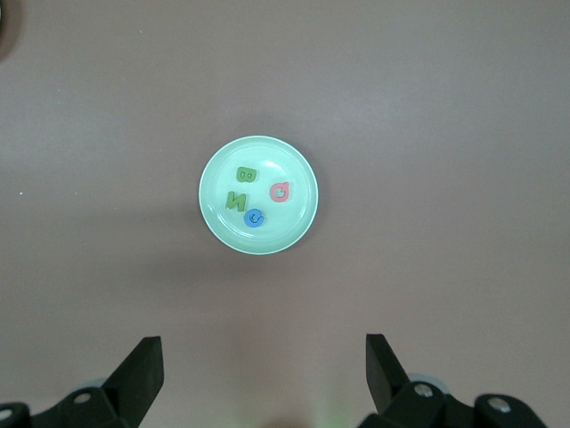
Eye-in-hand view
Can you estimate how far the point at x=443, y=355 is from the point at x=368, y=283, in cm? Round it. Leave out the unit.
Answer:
20
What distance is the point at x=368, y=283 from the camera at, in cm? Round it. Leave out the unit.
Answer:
62
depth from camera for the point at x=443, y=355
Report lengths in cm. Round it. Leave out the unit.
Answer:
64
